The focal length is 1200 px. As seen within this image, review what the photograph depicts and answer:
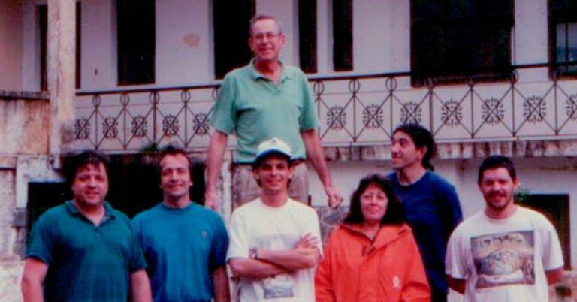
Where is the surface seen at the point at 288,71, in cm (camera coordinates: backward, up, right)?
(-870, 57, 0)

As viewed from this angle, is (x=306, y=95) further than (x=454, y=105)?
No

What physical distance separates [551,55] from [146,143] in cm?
635

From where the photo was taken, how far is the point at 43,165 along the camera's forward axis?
1655 centimetres

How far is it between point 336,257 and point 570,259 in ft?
29.1

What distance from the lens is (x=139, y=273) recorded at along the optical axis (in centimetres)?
730

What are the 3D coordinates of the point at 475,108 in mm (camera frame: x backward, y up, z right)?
(-16578, 584, 2570)

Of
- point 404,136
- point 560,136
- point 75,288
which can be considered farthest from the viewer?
point 560,136

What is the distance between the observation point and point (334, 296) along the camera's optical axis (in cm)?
774

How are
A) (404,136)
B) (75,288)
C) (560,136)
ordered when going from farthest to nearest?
1. (560,136)
2. (404,136)
3. (75,288)

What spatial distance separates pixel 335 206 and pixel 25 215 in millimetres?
8669

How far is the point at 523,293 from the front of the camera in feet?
24.6

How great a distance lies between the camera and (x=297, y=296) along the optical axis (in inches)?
296

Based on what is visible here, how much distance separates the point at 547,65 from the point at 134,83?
747cm

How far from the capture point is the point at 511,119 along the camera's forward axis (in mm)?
16312

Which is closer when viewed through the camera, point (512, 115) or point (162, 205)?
point (162, 205)

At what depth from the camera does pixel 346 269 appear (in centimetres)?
769

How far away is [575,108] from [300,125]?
795cm

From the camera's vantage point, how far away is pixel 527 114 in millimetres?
16172

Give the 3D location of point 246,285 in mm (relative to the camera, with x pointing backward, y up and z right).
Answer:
(-7613, -848, -264)

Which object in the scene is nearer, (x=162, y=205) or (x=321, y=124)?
(x=162, y=205)

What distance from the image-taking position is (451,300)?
41.8 feet

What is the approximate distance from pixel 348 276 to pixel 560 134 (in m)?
8.87
